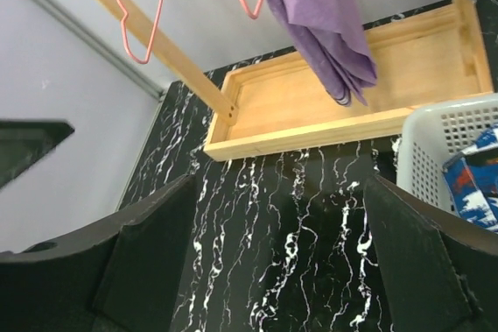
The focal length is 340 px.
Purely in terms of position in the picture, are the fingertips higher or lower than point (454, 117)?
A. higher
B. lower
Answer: B
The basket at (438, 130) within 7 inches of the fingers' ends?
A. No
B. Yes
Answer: A
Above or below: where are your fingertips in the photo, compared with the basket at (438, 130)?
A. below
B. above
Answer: A
